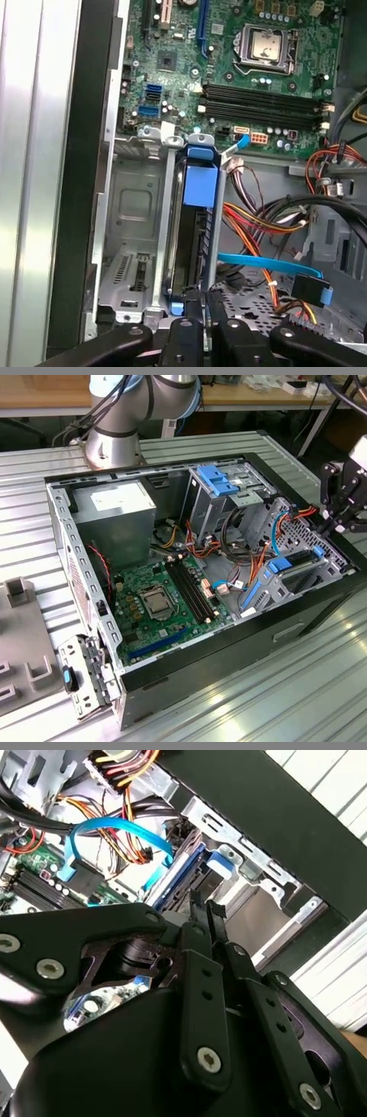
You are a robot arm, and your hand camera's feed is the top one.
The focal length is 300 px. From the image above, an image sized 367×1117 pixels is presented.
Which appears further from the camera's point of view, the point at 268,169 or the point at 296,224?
the point at 268,169

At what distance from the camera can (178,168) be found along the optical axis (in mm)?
210

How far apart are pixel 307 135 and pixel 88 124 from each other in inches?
10.59

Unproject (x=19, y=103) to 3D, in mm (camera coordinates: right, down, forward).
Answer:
(-185, -91, 340)

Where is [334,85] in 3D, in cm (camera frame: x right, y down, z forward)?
(18.3, -11.9, 36.6)

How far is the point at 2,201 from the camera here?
0.341m

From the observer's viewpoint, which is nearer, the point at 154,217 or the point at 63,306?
the point at 63,306

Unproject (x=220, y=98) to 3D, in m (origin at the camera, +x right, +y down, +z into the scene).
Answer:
(0.041, -0.094, 0.339)

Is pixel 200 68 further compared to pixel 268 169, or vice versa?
pixel 268 169

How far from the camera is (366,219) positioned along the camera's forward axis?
0.256 metres

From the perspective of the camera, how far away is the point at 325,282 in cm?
15.3

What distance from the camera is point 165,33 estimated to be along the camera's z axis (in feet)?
1.102

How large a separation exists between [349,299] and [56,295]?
10.38 inches

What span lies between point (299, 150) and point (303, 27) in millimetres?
142

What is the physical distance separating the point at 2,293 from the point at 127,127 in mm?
241

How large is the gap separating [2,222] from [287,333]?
0.338 metres

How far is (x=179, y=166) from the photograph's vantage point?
210 mm

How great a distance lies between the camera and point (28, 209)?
34.4 centimetres

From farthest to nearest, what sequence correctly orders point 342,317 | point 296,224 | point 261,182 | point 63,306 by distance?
point 261,182
point 296,224
point 342,317
point 63,306

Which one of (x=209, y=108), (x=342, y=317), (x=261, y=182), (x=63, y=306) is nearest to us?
(x=63, y=306)

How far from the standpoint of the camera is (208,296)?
0.479 ft

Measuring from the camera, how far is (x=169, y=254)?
21.0 cm

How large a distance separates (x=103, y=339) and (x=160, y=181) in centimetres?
25.8
